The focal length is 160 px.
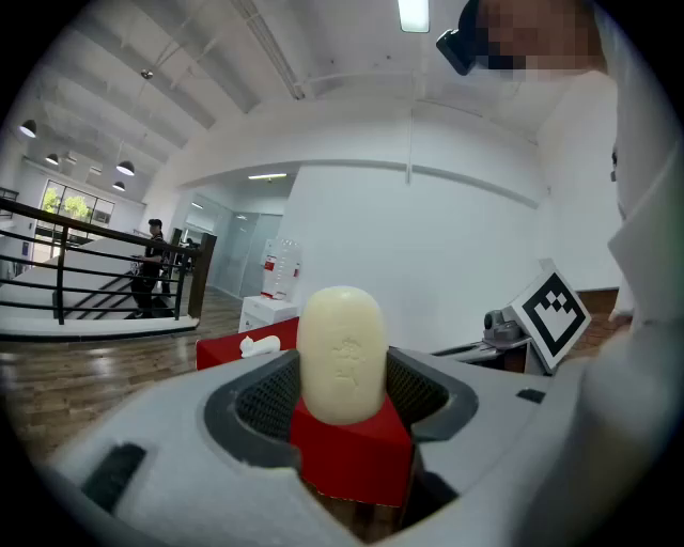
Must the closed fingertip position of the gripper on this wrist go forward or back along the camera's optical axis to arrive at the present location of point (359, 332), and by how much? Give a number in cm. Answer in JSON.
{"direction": "back", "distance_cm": 2.7}

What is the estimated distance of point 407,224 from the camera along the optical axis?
1.10 m

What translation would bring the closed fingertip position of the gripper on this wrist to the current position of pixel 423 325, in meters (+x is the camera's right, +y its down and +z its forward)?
(0.532, 0.302, 0.867)

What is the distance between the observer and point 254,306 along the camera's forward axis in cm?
99.8

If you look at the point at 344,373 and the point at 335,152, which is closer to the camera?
the point at 344,373

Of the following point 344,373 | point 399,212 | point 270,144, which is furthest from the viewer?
point 270,144

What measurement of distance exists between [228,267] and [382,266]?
4526mm

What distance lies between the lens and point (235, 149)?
5.711ft

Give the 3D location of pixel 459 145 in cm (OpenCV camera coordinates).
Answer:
(103.9, -112.7, 102.7)

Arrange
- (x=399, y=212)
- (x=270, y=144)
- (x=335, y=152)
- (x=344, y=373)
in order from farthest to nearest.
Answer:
1. (x=270, y=144)
2. (x=335, y=152)
3. (x=399, y=212)
4. (x=344, y=373)

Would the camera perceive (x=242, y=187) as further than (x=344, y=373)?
Yes

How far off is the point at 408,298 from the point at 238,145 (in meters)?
2.88

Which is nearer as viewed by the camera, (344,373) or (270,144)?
(344,373)

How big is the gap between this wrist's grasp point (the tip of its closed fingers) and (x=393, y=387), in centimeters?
4.0

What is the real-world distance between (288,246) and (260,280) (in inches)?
122.17

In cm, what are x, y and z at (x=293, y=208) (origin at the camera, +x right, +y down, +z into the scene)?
(-44.3, -57.3, 137.2)

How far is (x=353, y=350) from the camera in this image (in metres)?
0.08

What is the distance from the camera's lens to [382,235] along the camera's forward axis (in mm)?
1136

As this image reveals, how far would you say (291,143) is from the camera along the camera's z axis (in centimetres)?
146.2

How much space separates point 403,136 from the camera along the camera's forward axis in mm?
1173

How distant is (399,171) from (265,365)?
1.50 meters

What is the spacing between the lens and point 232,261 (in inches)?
156.69

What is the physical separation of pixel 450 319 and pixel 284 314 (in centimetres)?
112.5

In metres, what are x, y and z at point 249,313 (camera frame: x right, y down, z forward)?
(-0.639, 0.287, 1.005)

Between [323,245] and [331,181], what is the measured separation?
0.60 metres

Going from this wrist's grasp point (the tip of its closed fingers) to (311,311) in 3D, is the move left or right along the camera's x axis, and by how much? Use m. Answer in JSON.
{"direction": "left", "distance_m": 0.026}

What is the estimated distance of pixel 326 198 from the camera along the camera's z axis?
4.265 feet
